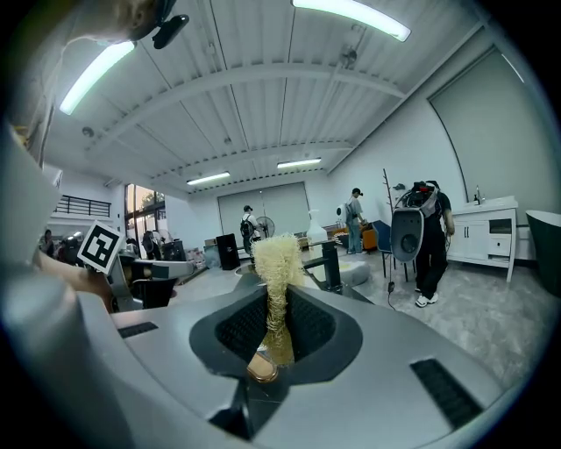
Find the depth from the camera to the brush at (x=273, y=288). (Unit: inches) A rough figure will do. 4 inches
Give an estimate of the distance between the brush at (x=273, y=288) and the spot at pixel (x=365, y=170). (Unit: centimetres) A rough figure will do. 401 centimetres
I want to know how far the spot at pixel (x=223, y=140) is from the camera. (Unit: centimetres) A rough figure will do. 244 centimetres
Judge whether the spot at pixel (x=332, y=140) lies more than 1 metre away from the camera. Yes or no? yes
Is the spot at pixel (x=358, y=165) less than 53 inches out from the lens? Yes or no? no
